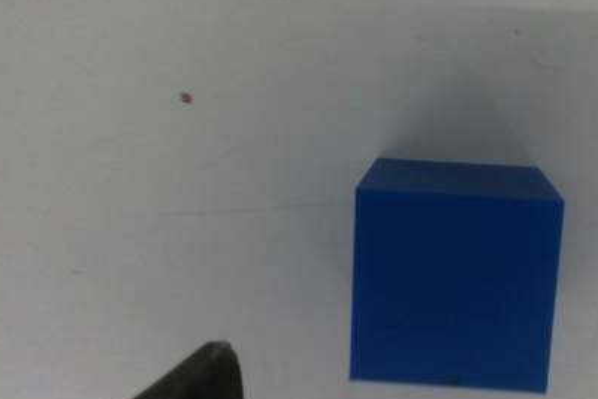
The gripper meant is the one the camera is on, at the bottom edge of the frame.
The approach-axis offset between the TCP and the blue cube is five centimetres.
